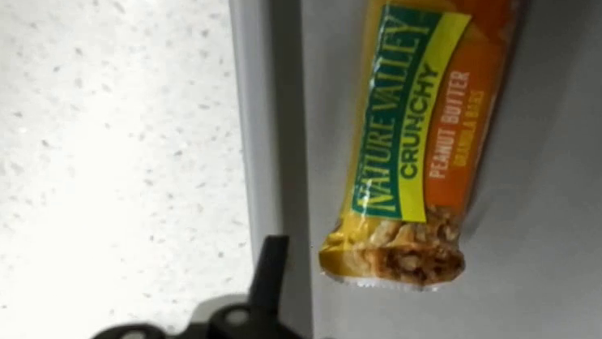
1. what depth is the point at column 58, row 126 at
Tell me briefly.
Depth: 214 mm.
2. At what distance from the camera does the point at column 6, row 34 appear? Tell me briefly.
The depth is 201 mm.
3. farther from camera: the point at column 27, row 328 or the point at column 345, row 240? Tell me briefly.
The point at column 27, row 328 sits farther back.
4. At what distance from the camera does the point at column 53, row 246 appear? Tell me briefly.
It's 236 mm away.
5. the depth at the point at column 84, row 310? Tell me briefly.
I'd estimate 249 mm.
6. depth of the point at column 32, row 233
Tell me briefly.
The depth is 234 mm.
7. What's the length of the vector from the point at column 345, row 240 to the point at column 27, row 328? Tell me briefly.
The distance is about 146 mm.
